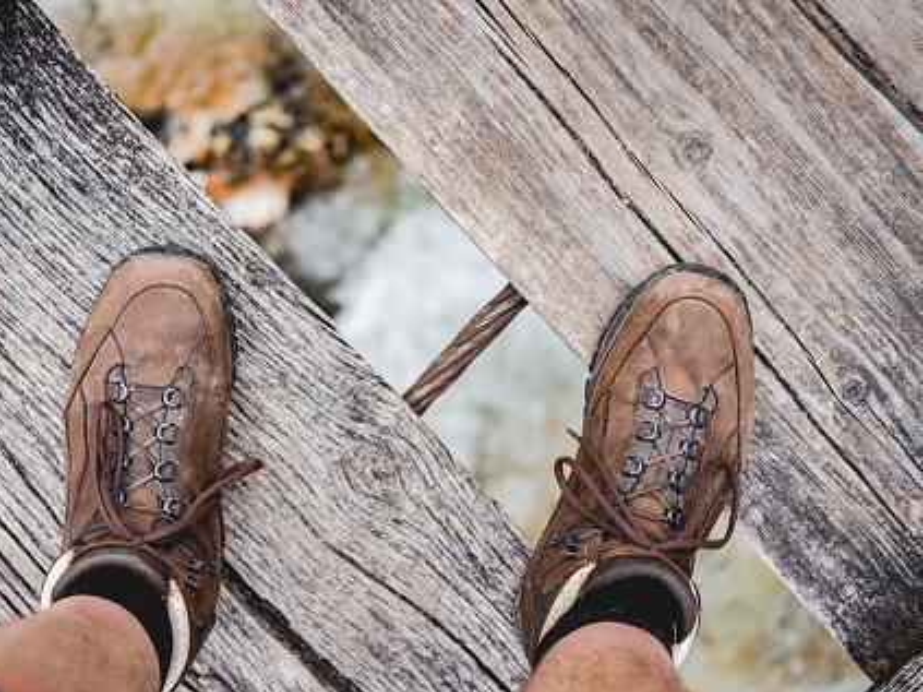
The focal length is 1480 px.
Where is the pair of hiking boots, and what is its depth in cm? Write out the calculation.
Pixel: (585, 542)
Edges: (68, 457), (736, 457)
Size in the image = 736 - 68 = 668 px
True size ≈ 44.9 cm
Depth = focal length × true size / size in the image = 1480 × 44.9 / 668 = 99.5 cm
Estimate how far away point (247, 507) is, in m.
1.01
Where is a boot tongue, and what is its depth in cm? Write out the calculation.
Pixel: (662, 459)
Edges: (651, 538), (655, 372)
Size in the image = √((655 - 651)² + (538 - 372)²) = 166 px
True size ≈ 11.2 cm
Depth = focal length × true size / size in the image = 1480 × 11.2 / 166 = 99.9 cm
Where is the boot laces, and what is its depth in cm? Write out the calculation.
Pixel: (156, 476)
Edges: (114, 380), (195, 588)
Size in the image = √((195 - 114)² + (588 - 380)²) = 223 px
True size ≈ 15.0 cm
Depth = focal length × true size / size in the image = 1480 × 15.0 / 223 = 99.6 cm
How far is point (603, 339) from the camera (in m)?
1.00
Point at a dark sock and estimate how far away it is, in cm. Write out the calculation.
Pixel: (620, 610)
Edges: (542, 638), (677, 603)
Size in the image = √((677 - 542)² + (638 - 603)²) = 139 px
True size ≈ 8.9 cm
Depth = focal length × true size / size in the image = 1480 × 8.9 / 139 = 94.8 cm
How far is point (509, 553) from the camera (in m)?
1.01
